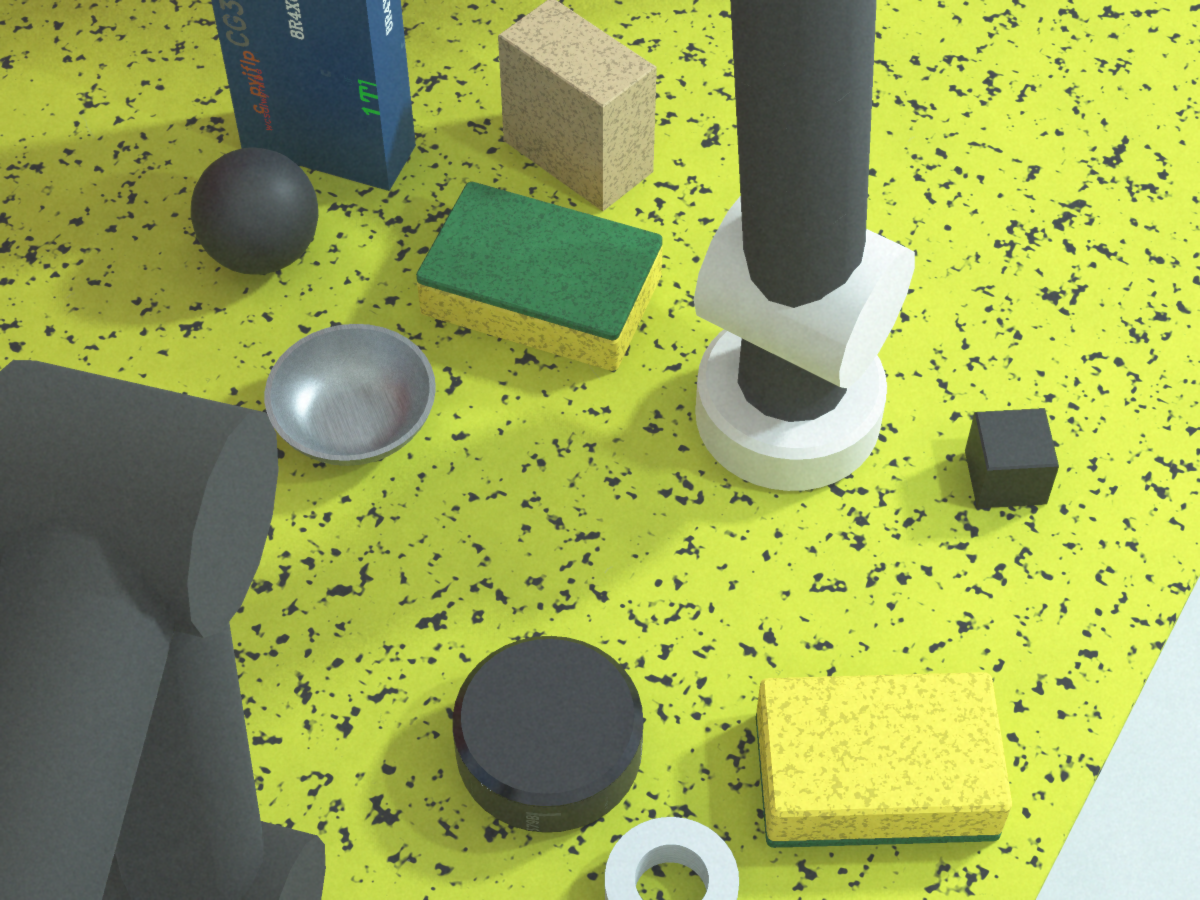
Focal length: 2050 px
[request] depth of the bowl at 350,394 relative to the surface at 953,747, how much more
Answer in centimeters. A rough figure will do. Don't use digits.
[reply] fifteen centimetres
[request] How far apart are the surface at 460,714 and the sponge at 540,275 in real space, point to point in centimeters? A rough figure will do. Don't use digits.
[reply] twenty-six centimetres
[request] Tell me how far into the scene the can at 548,733 sits, measured from the camera. Answer in centimeters. A rough figure will do. Don't use digits.
[reply] ninety centimetres
[request] How far does the surface at 821,317 lie from the point of view of this shot in centimeters? A rough figure will do. Don't use digits.
[reply] ninety-two centimetres
